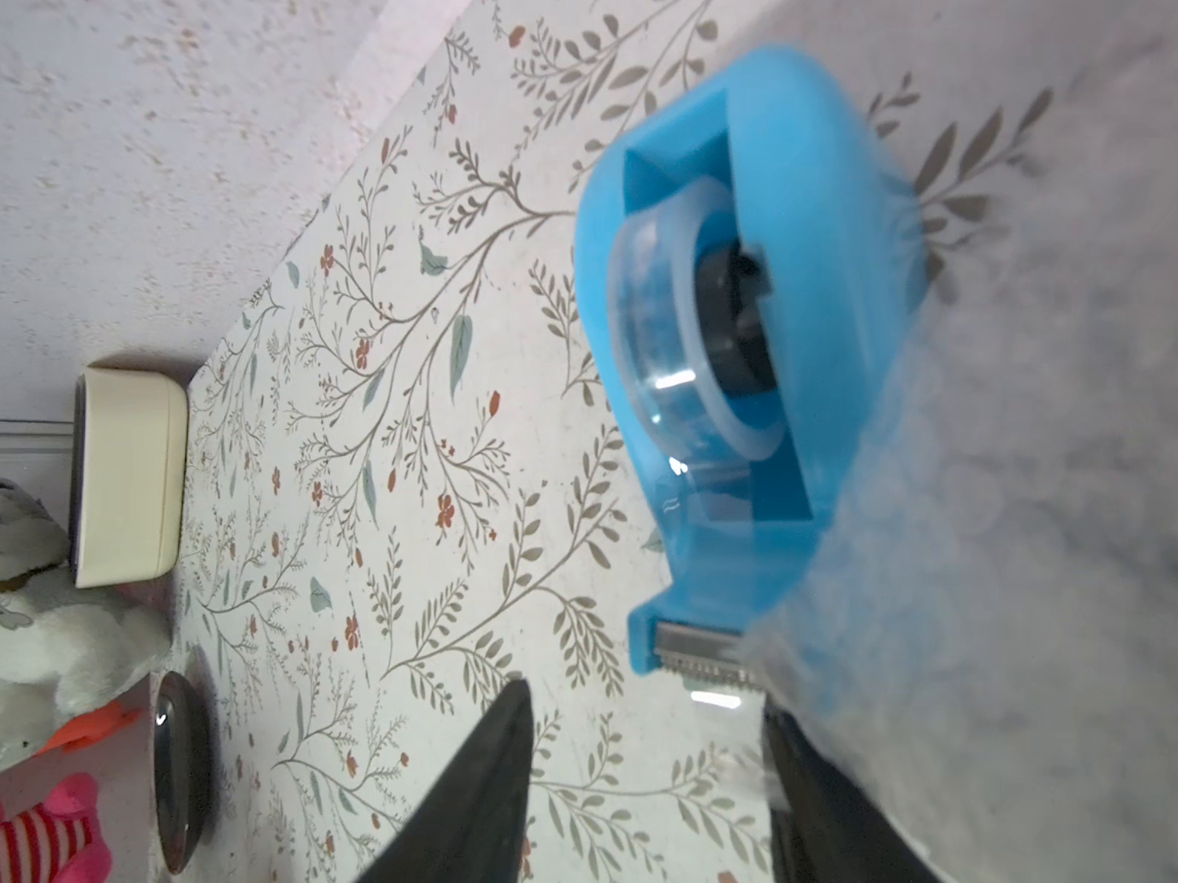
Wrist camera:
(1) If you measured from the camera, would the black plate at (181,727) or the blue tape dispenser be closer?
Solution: the blue tape dispenser
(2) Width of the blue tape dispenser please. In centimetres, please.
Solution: 5.1 cm
